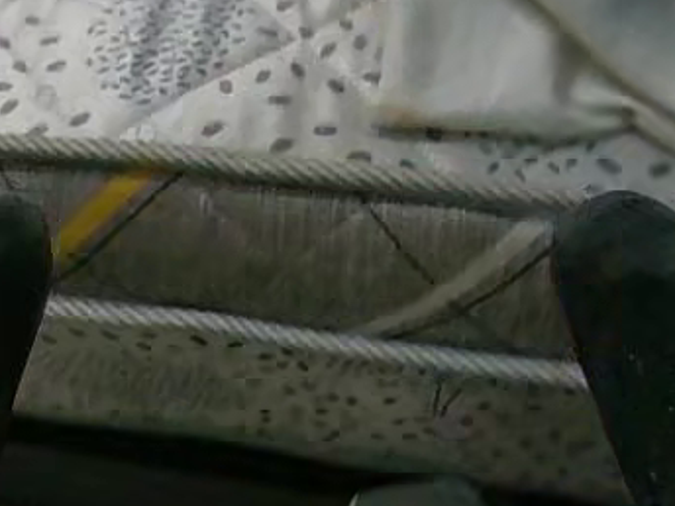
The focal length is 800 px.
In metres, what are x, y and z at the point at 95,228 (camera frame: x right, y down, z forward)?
(-0.091, -0.009, 0.294)

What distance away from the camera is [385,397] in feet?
1.146

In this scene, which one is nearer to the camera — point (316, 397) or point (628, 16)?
point (628, 16)

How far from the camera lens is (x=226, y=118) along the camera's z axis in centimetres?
29.2

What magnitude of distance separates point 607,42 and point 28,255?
9.12 inches

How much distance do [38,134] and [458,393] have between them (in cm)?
19.4

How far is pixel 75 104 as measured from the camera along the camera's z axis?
29.6cm

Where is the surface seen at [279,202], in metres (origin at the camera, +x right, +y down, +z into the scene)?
(-0.021, -0.018, 0.283)

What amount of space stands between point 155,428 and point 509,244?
0.232 metres

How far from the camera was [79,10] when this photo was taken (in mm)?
325

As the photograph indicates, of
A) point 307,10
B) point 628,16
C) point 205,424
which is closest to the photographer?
point 628,16

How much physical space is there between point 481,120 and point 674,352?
0.212 m

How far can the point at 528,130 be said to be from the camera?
11.09 inches

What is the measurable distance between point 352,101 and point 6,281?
0.226 meters

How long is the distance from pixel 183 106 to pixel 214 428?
0.607 feet

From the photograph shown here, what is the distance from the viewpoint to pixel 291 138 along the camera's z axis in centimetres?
28.8

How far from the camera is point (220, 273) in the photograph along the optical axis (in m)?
0.300

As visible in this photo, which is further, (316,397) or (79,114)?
(316,397)

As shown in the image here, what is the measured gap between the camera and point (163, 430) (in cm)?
42.7

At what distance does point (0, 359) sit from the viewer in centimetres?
8.3

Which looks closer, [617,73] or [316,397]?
[617,73]

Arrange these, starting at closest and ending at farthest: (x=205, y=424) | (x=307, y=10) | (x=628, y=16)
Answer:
(x=628, y=16) → (x=307, y=10) → (x=205, y=424)

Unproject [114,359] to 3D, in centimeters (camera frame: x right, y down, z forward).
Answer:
(-9.9, 4.7, 35.2)
